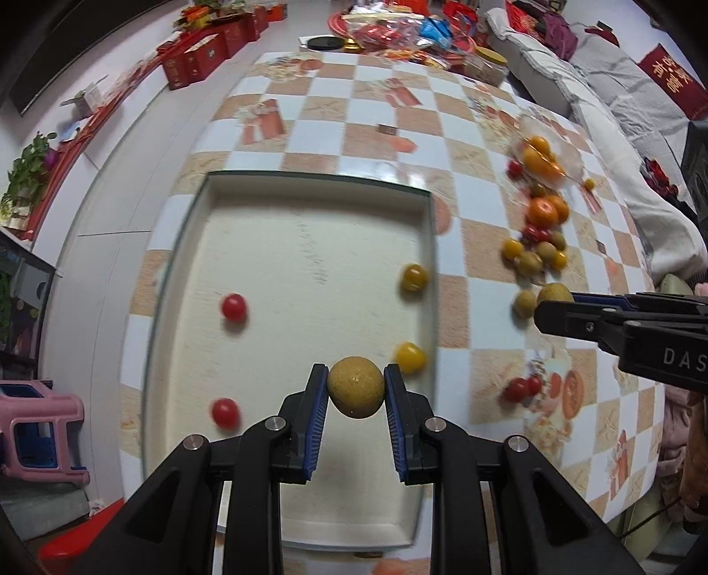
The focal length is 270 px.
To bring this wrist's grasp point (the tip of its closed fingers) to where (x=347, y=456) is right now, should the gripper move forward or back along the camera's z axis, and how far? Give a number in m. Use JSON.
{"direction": "forward", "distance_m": 0.052}

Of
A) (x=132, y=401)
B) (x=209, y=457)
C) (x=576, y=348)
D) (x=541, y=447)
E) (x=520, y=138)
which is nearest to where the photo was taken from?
(x=209, y=457)

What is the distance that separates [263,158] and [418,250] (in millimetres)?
196

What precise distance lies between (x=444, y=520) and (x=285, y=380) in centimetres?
16.7

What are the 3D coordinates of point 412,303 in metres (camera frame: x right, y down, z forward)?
(0.046, 0.001, 0.222)

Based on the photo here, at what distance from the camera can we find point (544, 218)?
243mm

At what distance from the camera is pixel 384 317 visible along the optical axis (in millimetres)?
216

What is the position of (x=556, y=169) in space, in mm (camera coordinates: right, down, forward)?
(250, -166, 243)

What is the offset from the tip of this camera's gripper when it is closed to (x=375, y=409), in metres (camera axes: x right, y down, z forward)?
(0.008, 0.011, -0.021)

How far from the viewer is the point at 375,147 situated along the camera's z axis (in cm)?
27.8

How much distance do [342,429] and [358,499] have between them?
0.062 metres

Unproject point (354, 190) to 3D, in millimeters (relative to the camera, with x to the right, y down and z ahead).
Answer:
(-2, -99, 229)

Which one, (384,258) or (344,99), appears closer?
(384,258)

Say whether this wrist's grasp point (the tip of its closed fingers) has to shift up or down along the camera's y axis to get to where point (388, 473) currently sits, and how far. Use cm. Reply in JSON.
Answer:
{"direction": "down", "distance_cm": 9.8}

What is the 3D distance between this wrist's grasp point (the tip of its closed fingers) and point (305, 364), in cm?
7.9

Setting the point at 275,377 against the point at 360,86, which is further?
the point at 360,86

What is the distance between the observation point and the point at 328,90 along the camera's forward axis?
311 millimetres

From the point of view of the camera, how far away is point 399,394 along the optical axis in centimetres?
9.6

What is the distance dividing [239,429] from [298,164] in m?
0.258

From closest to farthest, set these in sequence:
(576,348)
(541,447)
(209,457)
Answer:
1. (209,457)
2. (541,447)
3. (576,348)

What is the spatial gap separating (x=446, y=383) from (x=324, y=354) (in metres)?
0.102

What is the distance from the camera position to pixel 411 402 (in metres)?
0.095

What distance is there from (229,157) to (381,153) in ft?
0.567

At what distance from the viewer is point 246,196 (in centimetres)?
23.7

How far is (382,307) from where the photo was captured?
0.717 ft

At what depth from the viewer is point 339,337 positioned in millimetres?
208

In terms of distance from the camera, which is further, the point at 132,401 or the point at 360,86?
the point at 360,86
